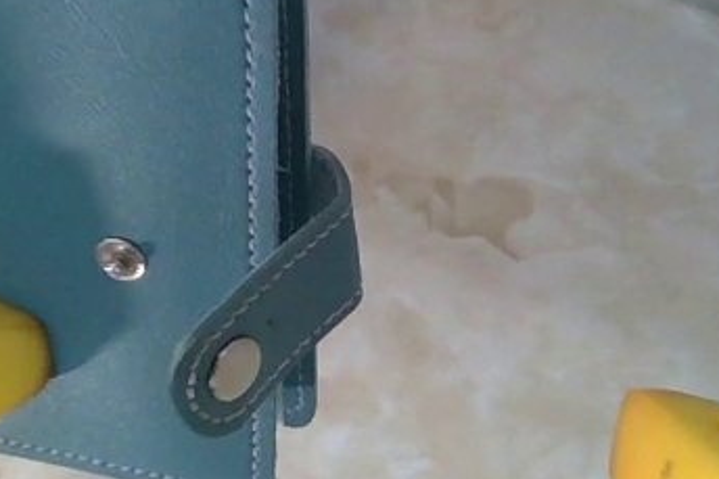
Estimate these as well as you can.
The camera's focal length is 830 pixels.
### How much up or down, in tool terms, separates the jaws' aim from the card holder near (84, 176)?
Up 0.007 metres.

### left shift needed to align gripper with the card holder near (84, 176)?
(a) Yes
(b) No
a

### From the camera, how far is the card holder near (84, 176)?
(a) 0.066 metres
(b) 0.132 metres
b

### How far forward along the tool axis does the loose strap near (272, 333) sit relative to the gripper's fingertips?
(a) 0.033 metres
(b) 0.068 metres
a

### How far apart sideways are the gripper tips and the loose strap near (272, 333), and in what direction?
Left 0.002 metres.

